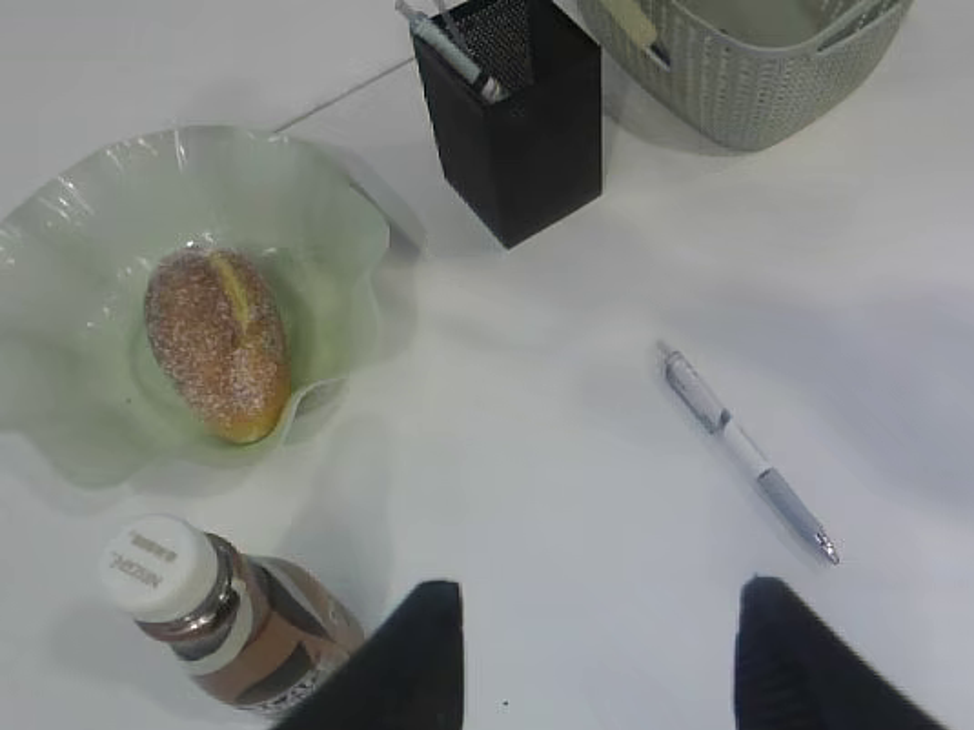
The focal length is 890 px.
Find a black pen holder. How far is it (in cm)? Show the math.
Position in the image: (523, 153)
Edges: (436, 136), (599, 98)
Span in pixels = √((599 - 436)² + (136 - 98)²) = 167 px
True span ≈ 9.8 cm
Depth = focal length × true span / span in pixels = 890 × 9.8 / 167 = 52.2 cm
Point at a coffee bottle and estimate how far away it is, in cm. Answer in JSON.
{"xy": [248, 623], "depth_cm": 31.6}
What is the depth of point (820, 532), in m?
0.438
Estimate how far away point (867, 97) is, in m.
0.581
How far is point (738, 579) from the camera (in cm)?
43.7
